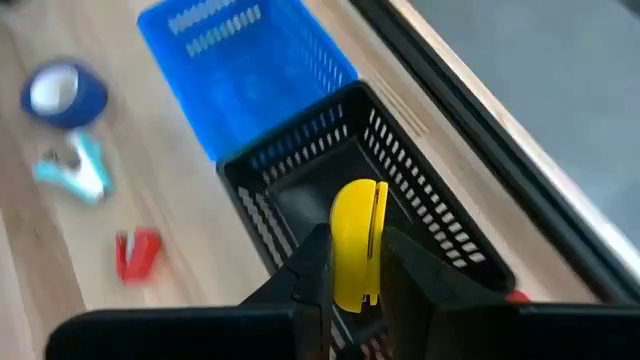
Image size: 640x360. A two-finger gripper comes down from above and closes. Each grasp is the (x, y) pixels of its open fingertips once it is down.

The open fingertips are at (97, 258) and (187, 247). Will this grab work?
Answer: Yes

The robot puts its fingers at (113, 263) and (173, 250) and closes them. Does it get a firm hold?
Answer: Yes

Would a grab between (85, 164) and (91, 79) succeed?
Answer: No

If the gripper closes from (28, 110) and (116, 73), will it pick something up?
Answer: Yes

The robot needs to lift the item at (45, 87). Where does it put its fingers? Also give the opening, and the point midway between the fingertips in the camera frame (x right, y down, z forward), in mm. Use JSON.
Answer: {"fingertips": [[44, 136], [103, 68]], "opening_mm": 82, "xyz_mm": [-234, -74, 300]}

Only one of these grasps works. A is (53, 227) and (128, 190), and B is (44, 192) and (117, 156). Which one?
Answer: B

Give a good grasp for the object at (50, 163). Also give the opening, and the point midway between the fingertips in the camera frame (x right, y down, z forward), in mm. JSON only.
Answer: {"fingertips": [[45, 187], [113, 153]], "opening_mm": 64, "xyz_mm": [-212, -8, 277]}

